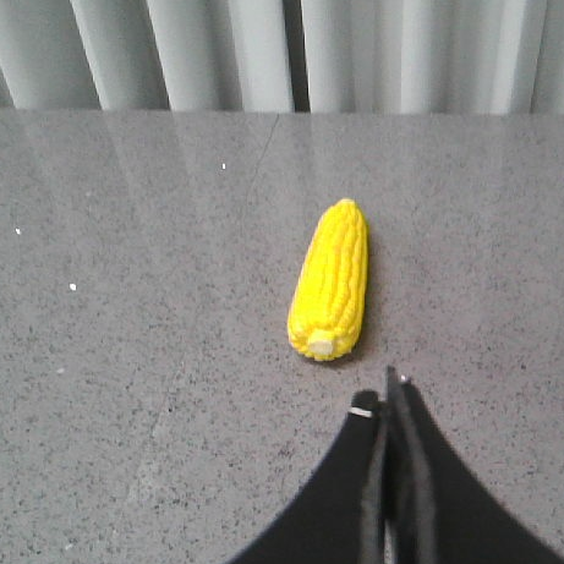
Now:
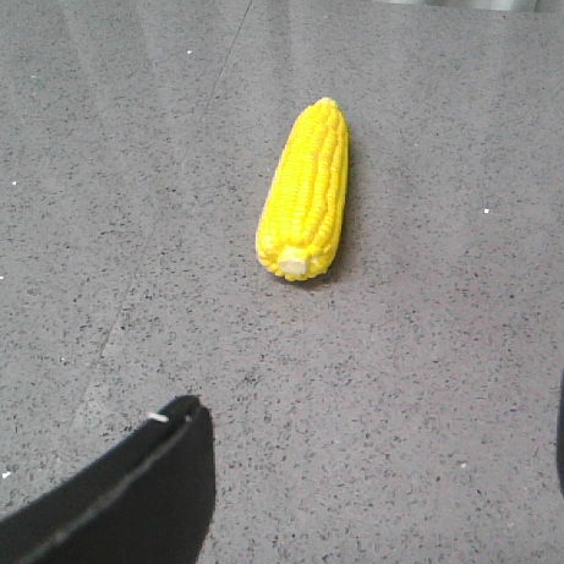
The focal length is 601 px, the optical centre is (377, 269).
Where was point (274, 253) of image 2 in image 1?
[304, 336]
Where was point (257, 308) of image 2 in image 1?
[290, 387]
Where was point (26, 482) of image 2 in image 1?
[86, 553]
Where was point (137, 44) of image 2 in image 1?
[178, 162]
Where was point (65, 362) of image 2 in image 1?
[119, 443]
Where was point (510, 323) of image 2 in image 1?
[523, 392]
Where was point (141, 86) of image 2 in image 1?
[182, 197]
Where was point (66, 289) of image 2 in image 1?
[119, 378]
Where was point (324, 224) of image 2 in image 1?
[348, 308]
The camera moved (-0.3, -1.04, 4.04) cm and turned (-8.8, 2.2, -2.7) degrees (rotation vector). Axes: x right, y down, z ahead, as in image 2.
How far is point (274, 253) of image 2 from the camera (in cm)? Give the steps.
Same point in image 1: (304, 336)
Lens distortion: small
With the camera's turn undone = (304, 336) rotated by (8.8, -2.2, 2.7) degrees = (280, 239)
Shift in y = 239 − 253 = -14 px
Pixels from centre = 239 − 269 = -30 px
Depth = (focal length × move down − pixels from centre × move ahead) ÷ shift = (601 × (-1.04) − (-30) × 4.04) ÷ (-14) = (-625.04 − (-121.2)) ÷ (-14) = -503.84 ÷ (-14) = 36.0 cm
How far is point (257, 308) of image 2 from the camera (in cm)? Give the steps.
Same point in image 1: (290, 387)
Lens distortion: small
With the camera's turn undone = (290, 387) rotated by (8.8, -2.2, 2.7) degrees = (265, 289)
Shift in y = 289 − 308 = -19 px
Pixels from centre = 289 − 269 = 20 px
Depth = (focal length × move down − pixels from centre × move ahead) ÷ shift = (601 × (-1.04) − 20 × 4.04) ÷ (-19) = (-625.04 − 80.8) ÷ (-19) = -705.84 ÷ (-19) = 37.1 cm
